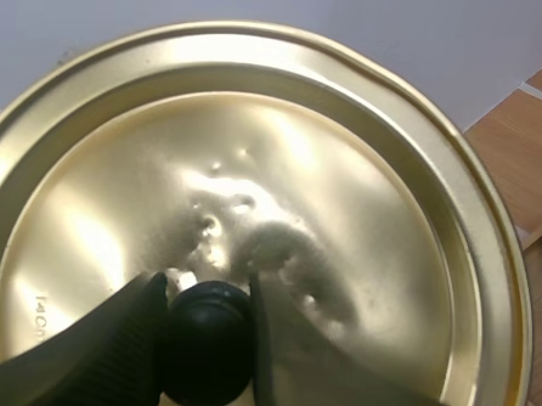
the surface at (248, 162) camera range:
14.3 cm
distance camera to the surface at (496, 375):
13.1 cm
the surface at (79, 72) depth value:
13.5 cm
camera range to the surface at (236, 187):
14.3 cm
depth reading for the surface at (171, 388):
11.2 cm
